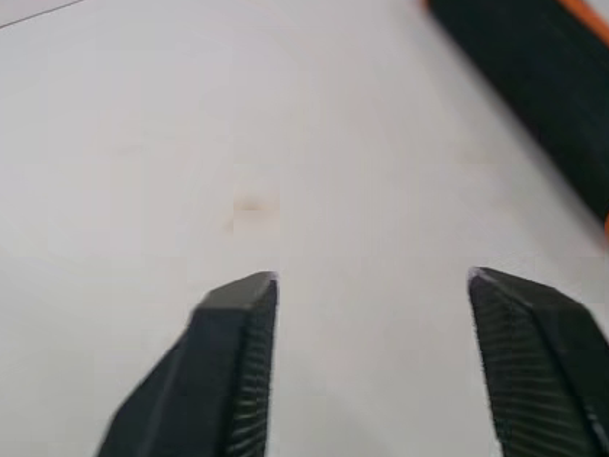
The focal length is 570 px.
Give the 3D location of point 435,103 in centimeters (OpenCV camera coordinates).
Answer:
(5.5, -5.2, 23.9)

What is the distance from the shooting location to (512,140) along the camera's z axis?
0.228m

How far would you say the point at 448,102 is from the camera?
0.240 meters

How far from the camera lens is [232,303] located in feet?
0.250

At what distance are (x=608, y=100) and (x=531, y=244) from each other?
7.4cm

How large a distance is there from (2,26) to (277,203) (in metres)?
0.165

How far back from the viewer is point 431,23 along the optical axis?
27.3 centimetres

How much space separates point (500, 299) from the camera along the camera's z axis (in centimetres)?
8.2

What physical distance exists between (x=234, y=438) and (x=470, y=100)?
0.696ft

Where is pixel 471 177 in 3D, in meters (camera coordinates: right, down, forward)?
(0.063, -0.019, 0.213)

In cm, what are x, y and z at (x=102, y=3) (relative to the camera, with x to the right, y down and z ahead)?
(-9.6, -10.7, 27.4)

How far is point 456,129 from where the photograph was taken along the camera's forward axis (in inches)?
9.03

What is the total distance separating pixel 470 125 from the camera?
0.232 metres

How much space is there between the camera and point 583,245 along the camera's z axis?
0.195m

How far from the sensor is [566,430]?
0.061m

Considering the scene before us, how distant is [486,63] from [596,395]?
0.214 metres

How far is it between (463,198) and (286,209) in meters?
0.065
